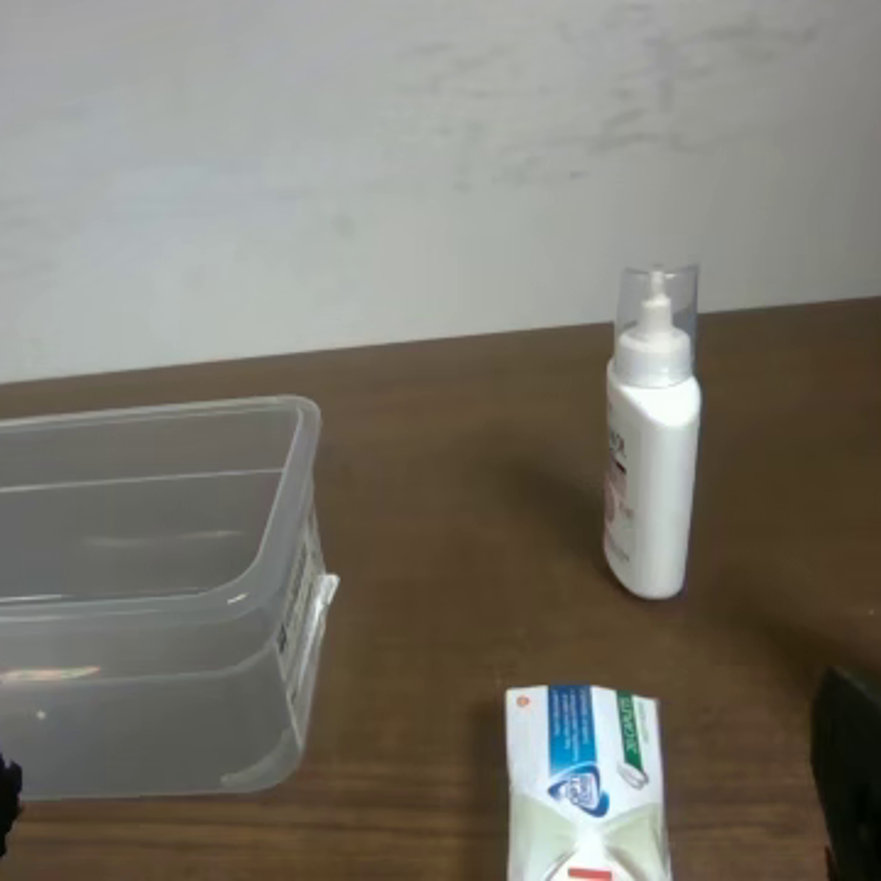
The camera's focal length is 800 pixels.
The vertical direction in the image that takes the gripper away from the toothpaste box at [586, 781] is up.
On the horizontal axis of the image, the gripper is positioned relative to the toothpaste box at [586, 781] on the left.
